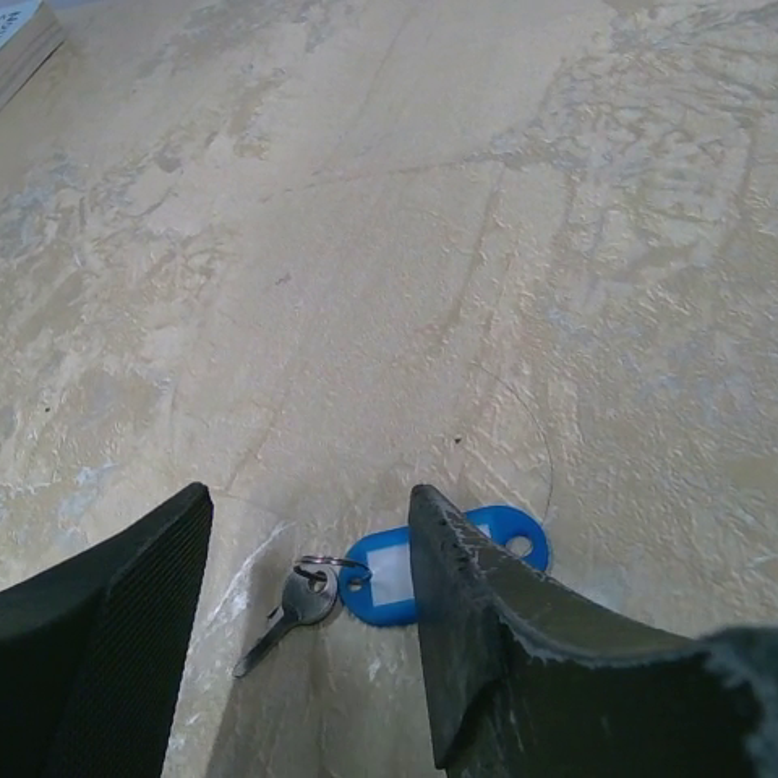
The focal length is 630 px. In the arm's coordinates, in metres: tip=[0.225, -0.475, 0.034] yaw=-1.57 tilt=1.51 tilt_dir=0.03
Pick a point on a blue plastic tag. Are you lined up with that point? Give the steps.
Blue plastic tag: at (389, 581)
Going straight down, the gripper lands at: (333, 530)
Offset right in the picture ≈ 0.015 m
Offset up in the picture ≈ -0.017 m
Picture right, in the arm's axes = (cos(yaw), sin(yaw)) = (cos(-1.57), sin(-1.57)) = (0.001, -1.000)
Picture up, in the arm's axes = (-sin(yaw), cos(yaw)) = (1.000, 0.001)
Move = offset right × picture right + offset up × picture up = 0.015 × (0.001, -1.000) + (-0.017) × (1.000, 0.001) = (-0.017, -0.015) m
Goal = tip + move = (0.225, -0.475) + (-0.017, -0.015) = (0.208, -0.490) m
Distance to move = √((-0.017)² + (-0.015)²) = 0.023 m
Lined up (within 0.02 m)? 0.023 ≥ 0.02, so no
